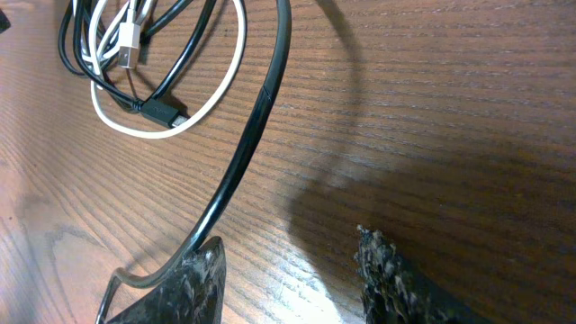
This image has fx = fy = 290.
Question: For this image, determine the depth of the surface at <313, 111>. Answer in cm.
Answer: 11.2 cm

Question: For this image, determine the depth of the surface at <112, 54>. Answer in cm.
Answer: 19.5 cm

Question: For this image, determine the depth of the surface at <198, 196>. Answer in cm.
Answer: 14.8 cm

